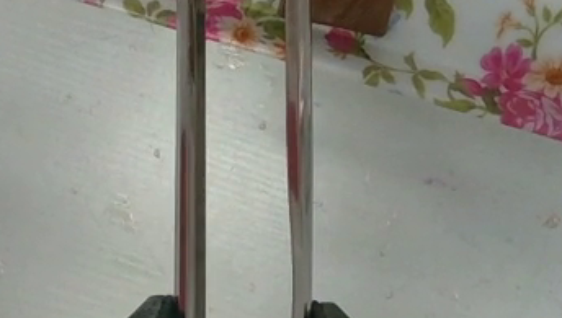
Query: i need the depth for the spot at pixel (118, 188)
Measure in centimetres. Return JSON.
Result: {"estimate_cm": 26.1}
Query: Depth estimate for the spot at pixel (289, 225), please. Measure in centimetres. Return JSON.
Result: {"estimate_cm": 25.6}
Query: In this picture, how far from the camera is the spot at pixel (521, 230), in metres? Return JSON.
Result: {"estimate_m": 0.250}
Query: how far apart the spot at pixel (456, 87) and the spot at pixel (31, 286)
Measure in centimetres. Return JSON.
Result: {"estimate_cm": 17.7}
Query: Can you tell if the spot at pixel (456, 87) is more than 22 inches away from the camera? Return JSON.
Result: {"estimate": false}
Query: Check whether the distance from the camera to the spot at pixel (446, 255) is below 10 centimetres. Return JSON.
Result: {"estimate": false}
